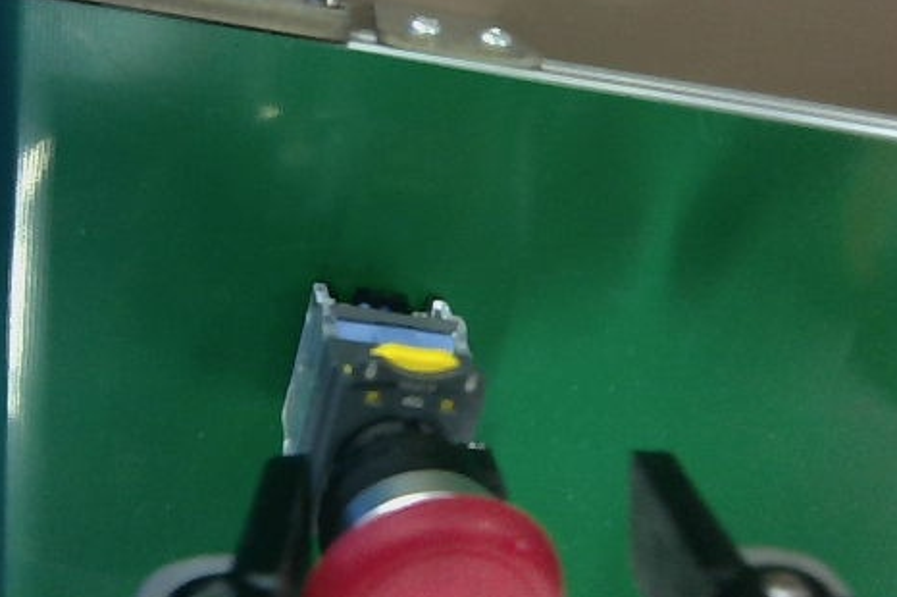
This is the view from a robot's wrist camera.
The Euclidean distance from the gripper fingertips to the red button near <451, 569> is 1.9 centimetres.
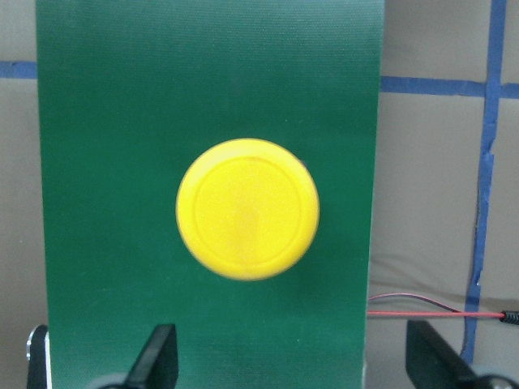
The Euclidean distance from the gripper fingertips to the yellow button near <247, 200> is 6.3 centimetres.
